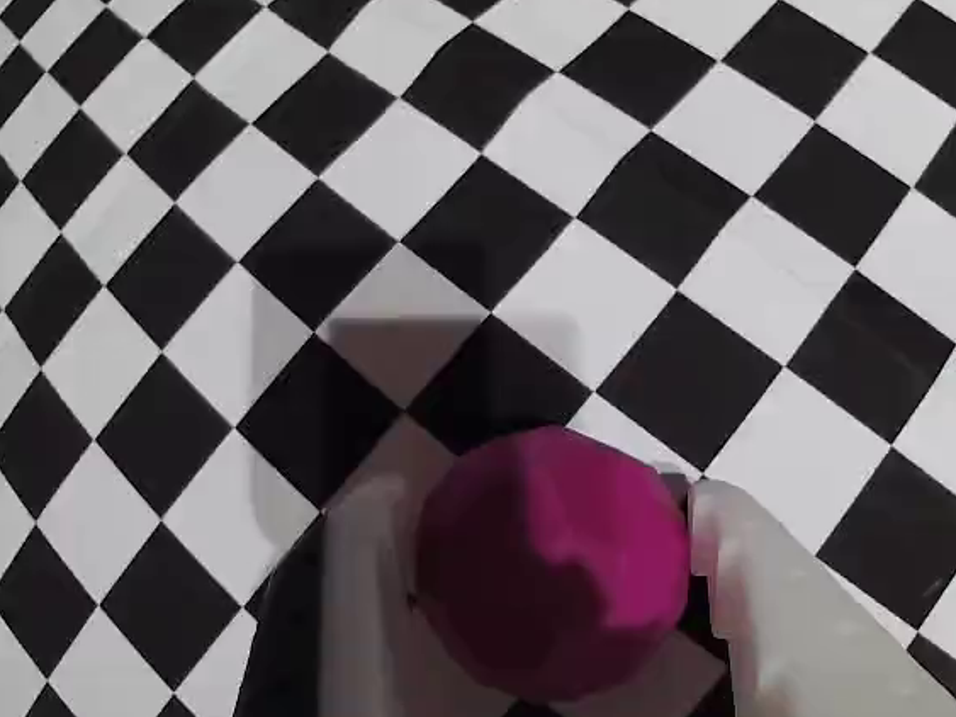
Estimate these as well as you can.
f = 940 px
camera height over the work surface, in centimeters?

13.3 centimetres.

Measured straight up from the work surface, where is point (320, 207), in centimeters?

0.0 centimetres.

